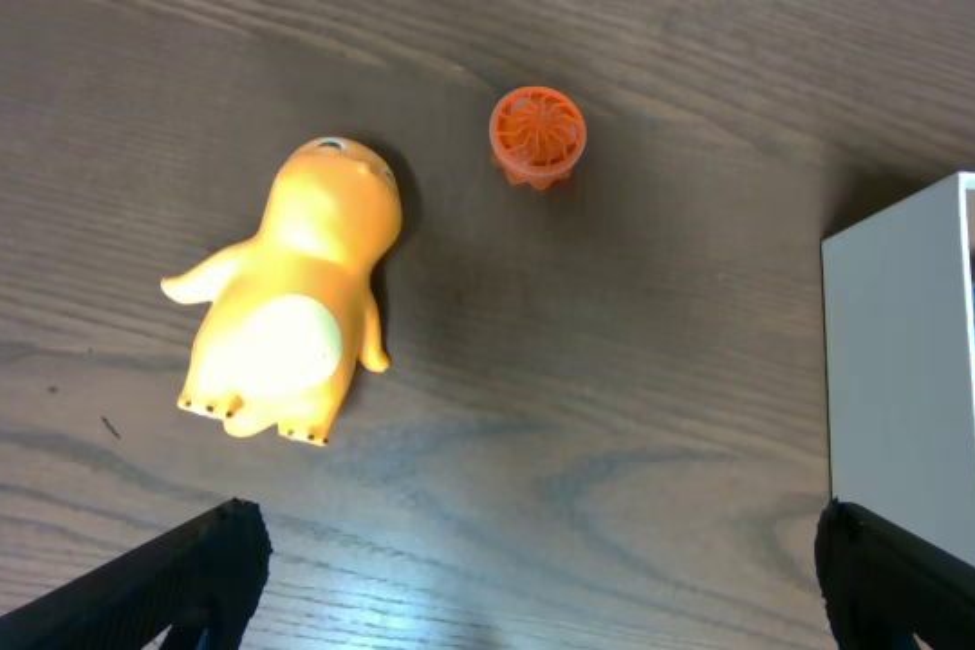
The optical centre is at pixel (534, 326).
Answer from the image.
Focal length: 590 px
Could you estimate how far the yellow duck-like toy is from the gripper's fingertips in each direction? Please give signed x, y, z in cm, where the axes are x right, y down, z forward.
-9.9, -3.4, 14.4
